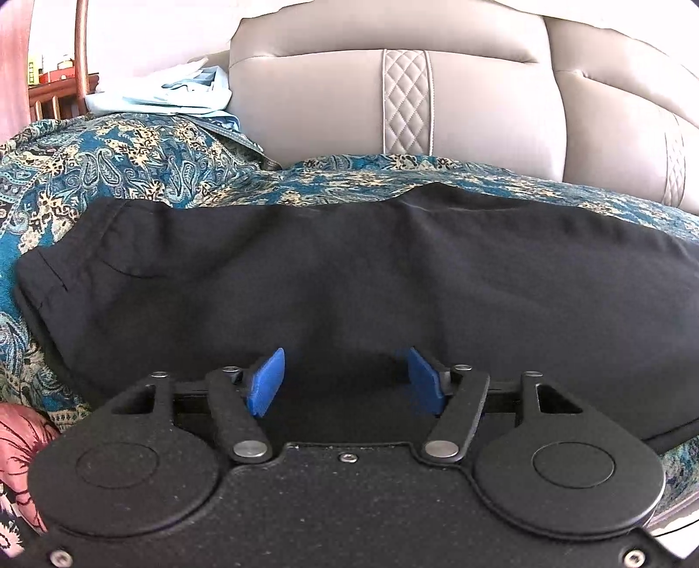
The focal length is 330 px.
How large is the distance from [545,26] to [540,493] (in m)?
0.846

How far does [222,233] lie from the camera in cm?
25.2

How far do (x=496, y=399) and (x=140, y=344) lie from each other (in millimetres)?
197

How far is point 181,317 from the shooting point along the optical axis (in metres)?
0.188

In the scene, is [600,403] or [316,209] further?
[316,209]

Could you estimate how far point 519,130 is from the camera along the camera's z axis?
1.678 ft

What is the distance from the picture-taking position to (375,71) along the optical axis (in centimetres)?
50.9

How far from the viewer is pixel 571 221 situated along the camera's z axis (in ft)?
0.793

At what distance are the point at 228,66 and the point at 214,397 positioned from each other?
0.792 m

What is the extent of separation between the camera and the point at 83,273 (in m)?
0.202

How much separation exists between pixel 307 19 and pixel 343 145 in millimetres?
302

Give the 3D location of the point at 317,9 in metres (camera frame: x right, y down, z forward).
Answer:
(-0.067, -0.539, 0.497)

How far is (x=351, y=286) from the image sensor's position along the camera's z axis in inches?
8.19

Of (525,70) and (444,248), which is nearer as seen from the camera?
(444,248)

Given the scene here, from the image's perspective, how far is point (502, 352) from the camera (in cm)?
15.9

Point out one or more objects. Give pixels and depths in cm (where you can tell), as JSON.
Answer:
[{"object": "grey padded headboard", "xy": [393, 101], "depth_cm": 51.6}, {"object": "wooden chair", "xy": [81, 48]}]

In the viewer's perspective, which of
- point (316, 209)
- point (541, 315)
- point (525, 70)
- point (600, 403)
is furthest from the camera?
point (525, 70)

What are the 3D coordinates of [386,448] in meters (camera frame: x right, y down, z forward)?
(0.008, 0.038, 0.063)
